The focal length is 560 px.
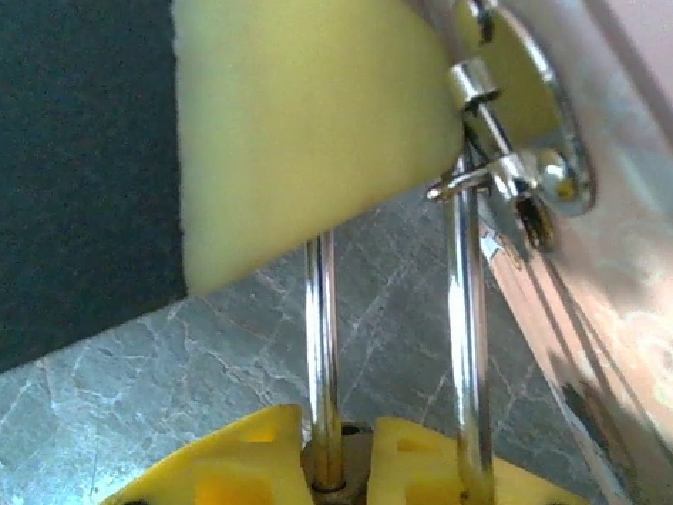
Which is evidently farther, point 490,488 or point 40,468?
point 40,468

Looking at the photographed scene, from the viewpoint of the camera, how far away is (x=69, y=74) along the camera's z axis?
38 millimetres

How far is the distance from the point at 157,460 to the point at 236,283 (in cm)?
4.3

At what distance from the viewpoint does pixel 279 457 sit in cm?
7.6

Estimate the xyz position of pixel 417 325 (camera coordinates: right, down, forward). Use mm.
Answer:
(18, 16, 122)

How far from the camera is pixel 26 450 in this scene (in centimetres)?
13.0

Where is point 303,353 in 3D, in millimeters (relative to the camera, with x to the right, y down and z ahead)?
(-7, 22, 125)

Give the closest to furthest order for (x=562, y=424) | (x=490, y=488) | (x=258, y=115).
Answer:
(x=258, y=115) < (x=490, y=488) < (x=562, y=424)

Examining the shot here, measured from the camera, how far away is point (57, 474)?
129 mm

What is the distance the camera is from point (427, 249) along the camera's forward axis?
124 millimetres

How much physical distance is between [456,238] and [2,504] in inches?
4.98

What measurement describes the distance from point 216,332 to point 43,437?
4.7 cm

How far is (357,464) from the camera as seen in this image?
0.249ft

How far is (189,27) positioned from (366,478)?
5.9 cm

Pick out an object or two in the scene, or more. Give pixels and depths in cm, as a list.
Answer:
- metal clasp [512, 96]: 5.2 cm

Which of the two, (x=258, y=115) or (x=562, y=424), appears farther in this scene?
(x=562, y=424)

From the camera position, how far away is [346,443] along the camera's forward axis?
0.080 meters

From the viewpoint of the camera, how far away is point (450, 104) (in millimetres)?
60
